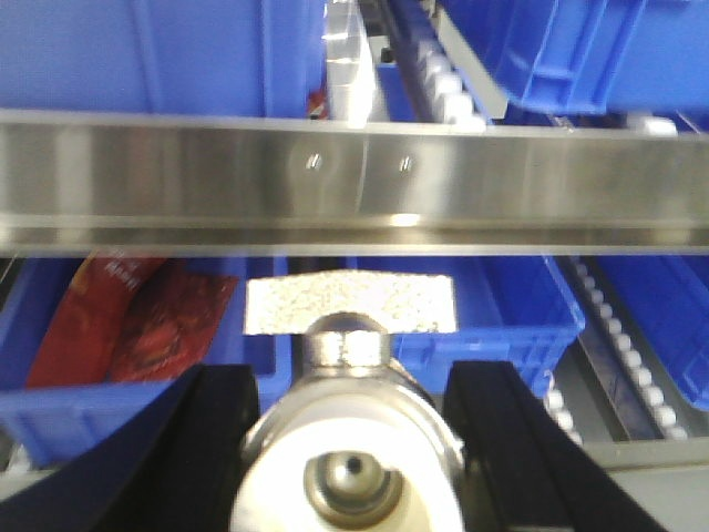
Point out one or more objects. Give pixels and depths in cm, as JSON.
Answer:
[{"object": "valve", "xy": [350, 493], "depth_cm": 10.0}]

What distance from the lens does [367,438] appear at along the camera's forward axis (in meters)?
0.091

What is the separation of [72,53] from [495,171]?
0.259 m

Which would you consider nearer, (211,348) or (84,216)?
(84,216)

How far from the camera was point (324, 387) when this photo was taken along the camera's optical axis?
10.2 centimetres

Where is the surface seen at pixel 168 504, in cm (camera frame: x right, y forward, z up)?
(-2.4, 7.6, -3.6)

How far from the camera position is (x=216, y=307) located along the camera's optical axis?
0.853 metres

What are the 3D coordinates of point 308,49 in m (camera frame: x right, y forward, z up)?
(-0.020, 0.320, 0.113)

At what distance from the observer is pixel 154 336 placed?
81.7 centimetres

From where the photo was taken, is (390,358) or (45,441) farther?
(45,441)

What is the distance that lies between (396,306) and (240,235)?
25.1 cm

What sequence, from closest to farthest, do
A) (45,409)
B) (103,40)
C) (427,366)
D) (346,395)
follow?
(346,395) < (103,40) < (45,409) < (427,366)

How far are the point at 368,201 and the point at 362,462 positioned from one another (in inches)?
10.10

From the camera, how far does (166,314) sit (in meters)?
0.839

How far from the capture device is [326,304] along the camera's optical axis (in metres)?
0.107

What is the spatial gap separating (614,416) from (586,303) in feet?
0.591

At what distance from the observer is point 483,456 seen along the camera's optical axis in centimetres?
8.3

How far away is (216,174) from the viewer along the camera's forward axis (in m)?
0.328
